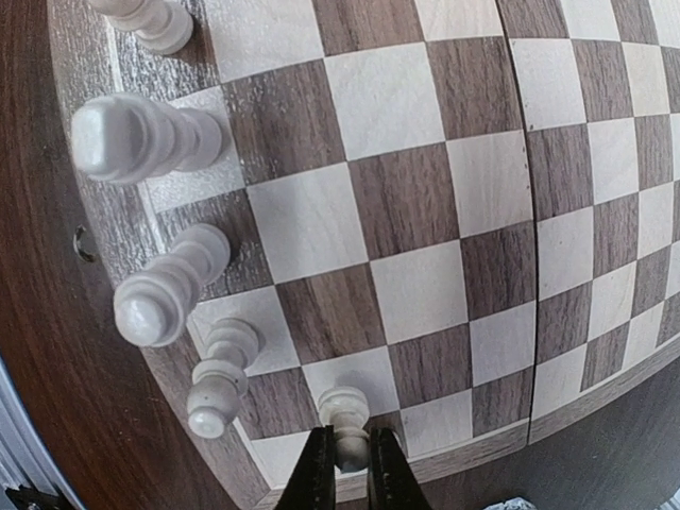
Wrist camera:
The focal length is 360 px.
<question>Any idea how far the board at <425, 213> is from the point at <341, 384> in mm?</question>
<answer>roughly 64 millimeters</answer>
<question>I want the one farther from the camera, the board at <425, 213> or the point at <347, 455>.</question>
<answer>the board at <425, 213></answer>
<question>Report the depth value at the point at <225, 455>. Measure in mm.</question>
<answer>roughly 126 millimeters</answer>
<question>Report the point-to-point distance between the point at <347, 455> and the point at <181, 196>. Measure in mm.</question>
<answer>roughly 84 millimeters</answer>
